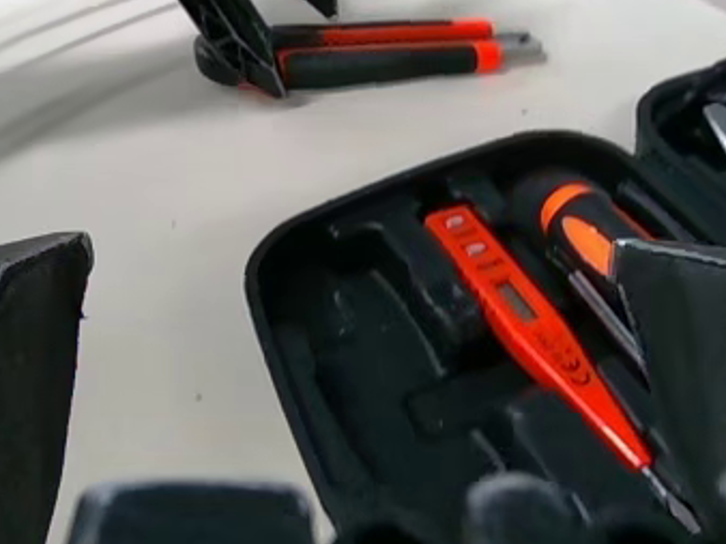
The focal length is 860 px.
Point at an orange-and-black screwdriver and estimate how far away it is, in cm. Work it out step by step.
Pixel: (538, 338)
Opposite edges: (543, 387), (585, 357)
Size in pixels = sqrt((585 - 543)^2 + (387 - 357)^2) = 52 px
Actual size: about 1.5 cm
Depth = focal length * actual size / size in pixels = 860 * 1.5 / 52 = 24.8 cm
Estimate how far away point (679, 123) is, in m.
0.30
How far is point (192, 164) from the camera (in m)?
0.35
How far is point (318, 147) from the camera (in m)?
0.35
